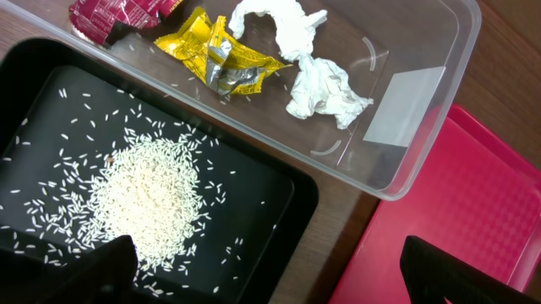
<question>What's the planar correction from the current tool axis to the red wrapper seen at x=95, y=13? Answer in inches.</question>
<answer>left by 5.5 inches; up by 3.0 inches</answer>
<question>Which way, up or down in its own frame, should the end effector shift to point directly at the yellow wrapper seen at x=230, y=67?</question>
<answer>up</answer>
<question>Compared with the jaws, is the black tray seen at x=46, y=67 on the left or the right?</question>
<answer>left</answer>
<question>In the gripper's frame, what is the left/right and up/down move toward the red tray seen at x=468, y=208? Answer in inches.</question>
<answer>right by 10.7 inches; down by 6.4 inches</answer>
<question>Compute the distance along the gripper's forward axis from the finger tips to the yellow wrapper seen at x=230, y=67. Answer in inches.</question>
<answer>approximately 7.0 inches</answer>
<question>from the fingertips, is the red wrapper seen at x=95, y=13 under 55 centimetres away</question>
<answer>yes</answer>
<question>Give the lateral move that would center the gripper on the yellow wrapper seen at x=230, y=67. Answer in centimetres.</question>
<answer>left by 3.6 centimetres</answer>
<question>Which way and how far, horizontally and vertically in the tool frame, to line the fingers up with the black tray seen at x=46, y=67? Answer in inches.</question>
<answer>left by 7.2 inches; up by 1.5 inches</answer>
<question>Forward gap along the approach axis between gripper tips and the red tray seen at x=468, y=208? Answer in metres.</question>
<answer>approximately 0.234 metres</answer>
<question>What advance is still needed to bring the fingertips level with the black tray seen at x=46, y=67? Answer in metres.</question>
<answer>approximately 0.158 metres</answer>
